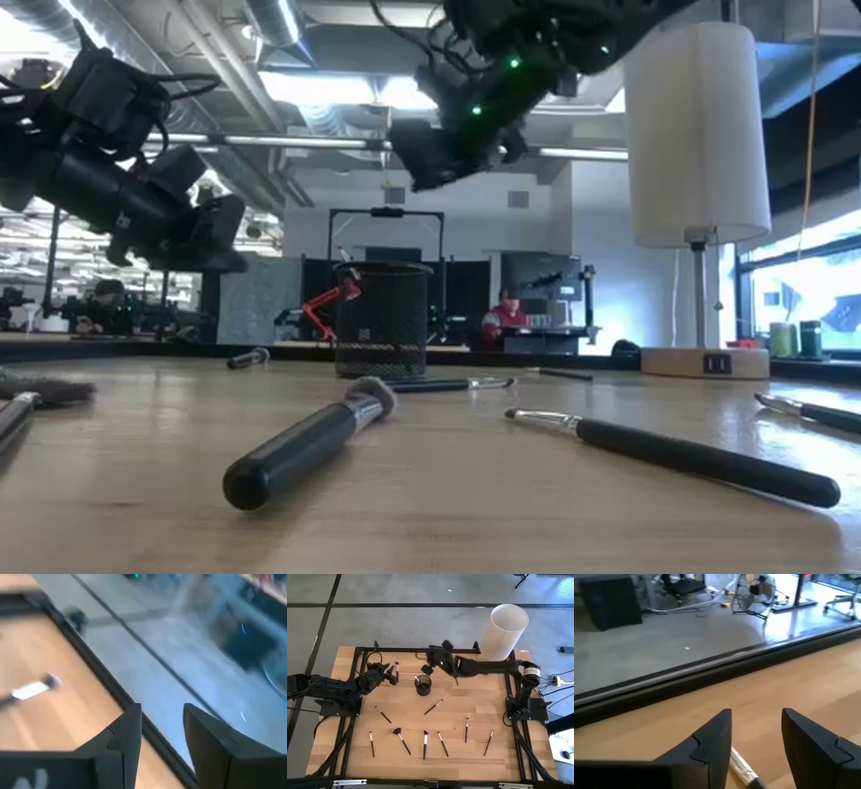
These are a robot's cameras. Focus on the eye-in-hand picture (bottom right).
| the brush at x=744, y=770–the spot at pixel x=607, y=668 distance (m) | 2.14 |
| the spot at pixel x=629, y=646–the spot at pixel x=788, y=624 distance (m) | 1.94 |
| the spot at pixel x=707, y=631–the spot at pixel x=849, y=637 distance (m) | 2.31 |
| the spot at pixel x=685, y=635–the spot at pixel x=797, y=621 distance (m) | 1.48 |
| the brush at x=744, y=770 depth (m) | 0.20 |
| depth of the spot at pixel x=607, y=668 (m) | 2.05 |
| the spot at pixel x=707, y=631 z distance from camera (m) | 2.62 |
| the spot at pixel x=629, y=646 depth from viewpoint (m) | 2.38 |
